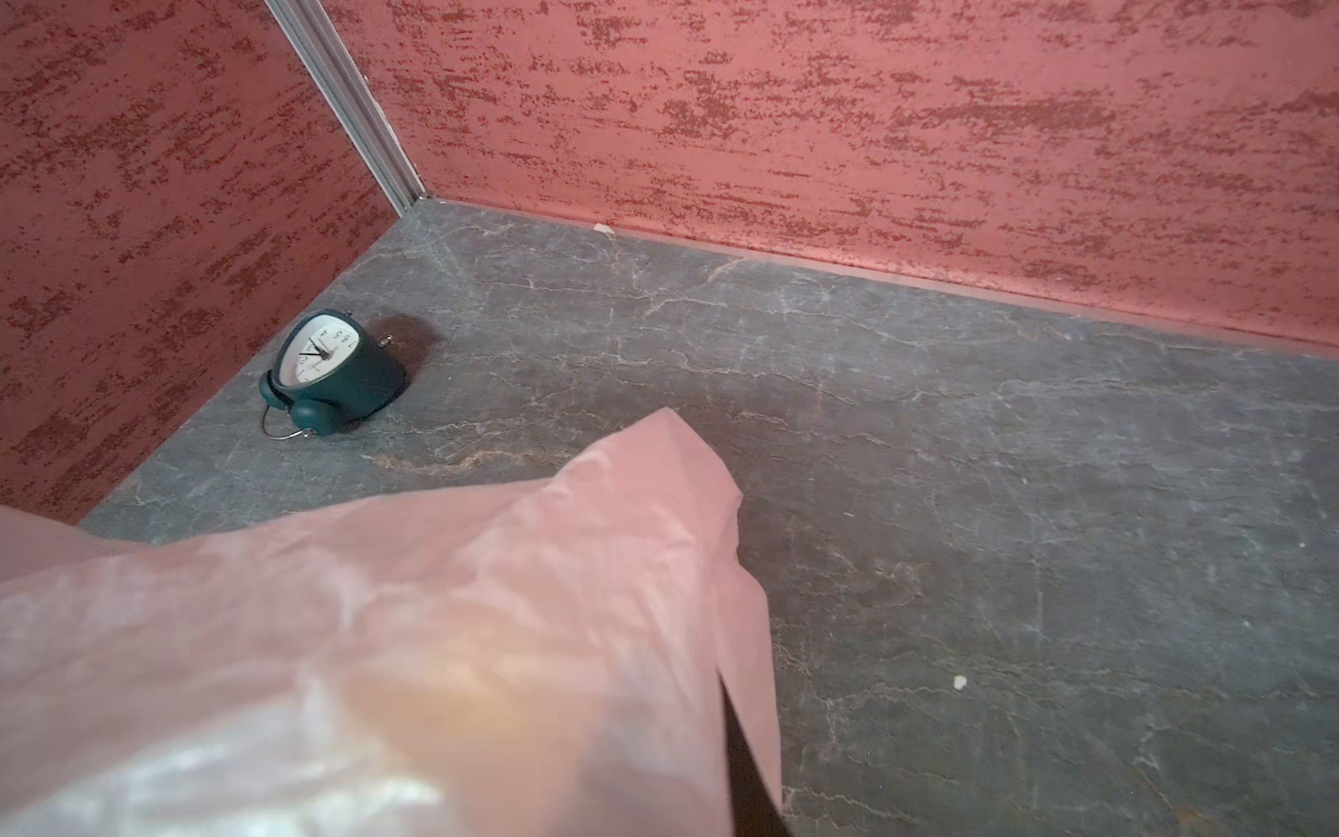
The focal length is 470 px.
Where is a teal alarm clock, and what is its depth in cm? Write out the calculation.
Position in the image: (332, 379)
Edges: (296, 326), (345, 425)
Apparent size = sqrt((345 - 296)**2 + (425 - 326)**2) = 110 px
True size ~ 9.6 cm
Depth = focal length * true size / apparent size = 470 * 9.6 / 110 = 41.0 cm
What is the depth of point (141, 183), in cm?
42.6
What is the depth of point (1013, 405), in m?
0.332
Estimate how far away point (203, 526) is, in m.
0.380
